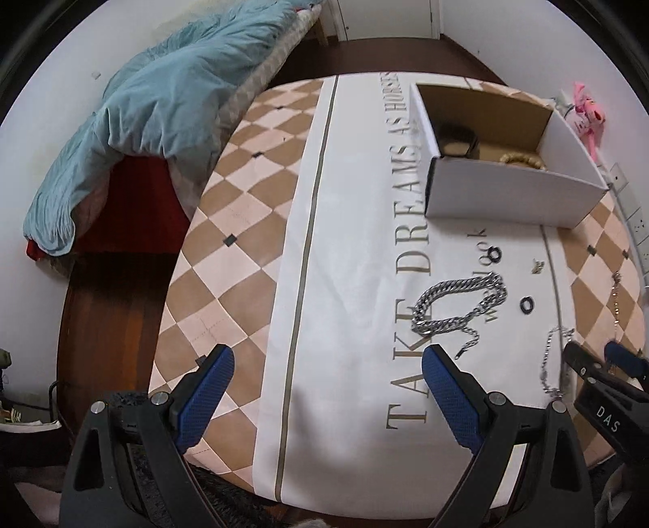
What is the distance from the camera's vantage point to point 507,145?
20.7cm

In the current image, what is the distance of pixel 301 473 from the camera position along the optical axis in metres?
0.143

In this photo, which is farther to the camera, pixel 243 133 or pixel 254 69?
pixel 254 69

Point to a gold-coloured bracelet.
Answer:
(523, 160)

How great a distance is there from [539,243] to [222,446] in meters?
0.331

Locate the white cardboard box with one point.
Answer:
(511, 195)

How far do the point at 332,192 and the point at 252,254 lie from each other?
0.310 feet

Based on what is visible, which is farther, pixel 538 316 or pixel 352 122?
pixel 352 122

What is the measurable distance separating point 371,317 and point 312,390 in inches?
2.70

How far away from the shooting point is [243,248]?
225 mm

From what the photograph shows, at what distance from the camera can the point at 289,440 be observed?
155 mm

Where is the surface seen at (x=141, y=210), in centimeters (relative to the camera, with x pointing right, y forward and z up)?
(-41.4, 43.2, 14.8)

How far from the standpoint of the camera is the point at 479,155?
210 mm

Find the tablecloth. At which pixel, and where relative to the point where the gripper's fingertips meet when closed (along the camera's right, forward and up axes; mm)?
(344, 243), offset (16, 74, 61)

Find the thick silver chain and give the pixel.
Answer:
(458, 303)

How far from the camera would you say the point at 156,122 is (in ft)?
0.834

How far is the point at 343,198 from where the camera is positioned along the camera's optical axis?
223 mm

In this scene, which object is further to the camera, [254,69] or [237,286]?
[254,69]

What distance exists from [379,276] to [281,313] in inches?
3.23

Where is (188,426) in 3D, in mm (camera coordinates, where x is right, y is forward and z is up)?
(-46, 62, -49)

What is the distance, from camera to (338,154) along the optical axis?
0.811ft
